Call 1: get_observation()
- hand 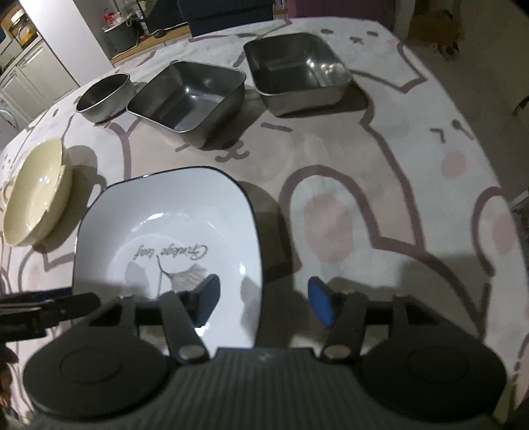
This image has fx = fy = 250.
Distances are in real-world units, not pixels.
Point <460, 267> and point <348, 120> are 20 centimeters apart.
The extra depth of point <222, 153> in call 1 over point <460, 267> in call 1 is 7 centimeters.
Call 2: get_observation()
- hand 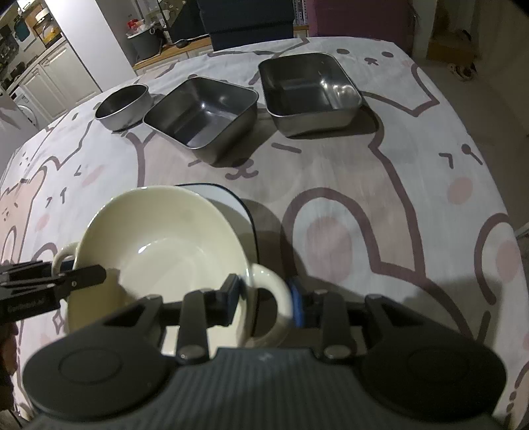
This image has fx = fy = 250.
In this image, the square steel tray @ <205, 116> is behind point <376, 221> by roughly 10 centimeters.
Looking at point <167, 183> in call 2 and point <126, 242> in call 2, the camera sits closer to point <126, 242> in call 2.
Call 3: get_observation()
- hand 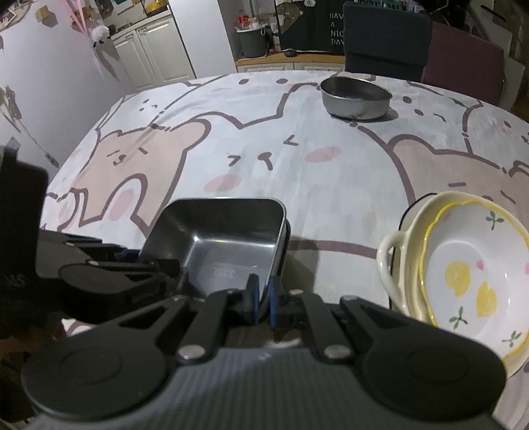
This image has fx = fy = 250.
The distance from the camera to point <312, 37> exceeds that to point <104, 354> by 149 centimeters.
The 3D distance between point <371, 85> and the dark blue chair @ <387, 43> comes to 76 centimeters.
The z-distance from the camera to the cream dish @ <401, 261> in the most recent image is 17 centimeters.
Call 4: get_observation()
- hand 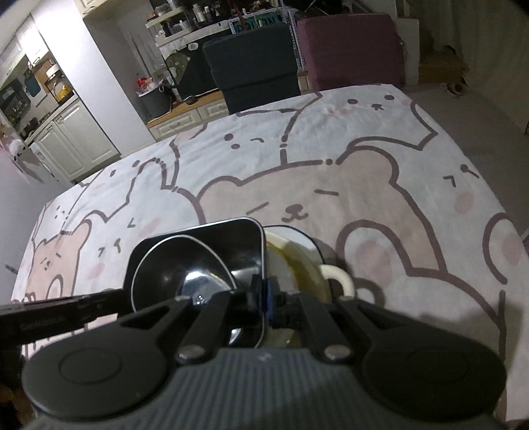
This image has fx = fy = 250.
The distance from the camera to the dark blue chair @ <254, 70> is 96 centimeters.
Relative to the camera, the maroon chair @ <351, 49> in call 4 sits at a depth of 139 centimeters.
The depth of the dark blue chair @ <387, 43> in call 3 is 74 centimeters.
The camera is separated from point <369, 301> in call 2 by 8 centimeters.
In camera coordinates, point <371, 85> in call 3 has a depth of 34 centimeters.
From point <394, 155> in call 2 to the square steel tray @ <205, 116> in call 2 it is 25 centimeters.
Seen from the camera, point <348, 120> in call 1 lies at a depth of 25 centimeters.
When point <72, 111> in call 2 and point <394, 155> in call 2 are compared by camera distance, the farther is point <72, 111> in call 2.
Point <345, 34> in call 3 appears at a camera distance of 78 centimeters.
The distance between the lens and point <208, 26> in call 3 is 152 centimeters.
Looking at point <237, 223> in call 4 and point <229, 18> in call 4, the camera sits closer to point <237, 223> in call 4.
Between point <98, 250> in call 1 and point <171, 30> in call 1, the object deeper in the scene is point <171, 30> in call 1.
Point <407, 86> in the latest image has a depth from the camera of 176 centimeters.
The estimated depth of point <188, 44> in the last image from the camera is 152 centimeters.
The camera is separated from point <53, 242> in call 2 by 28 centimeters.
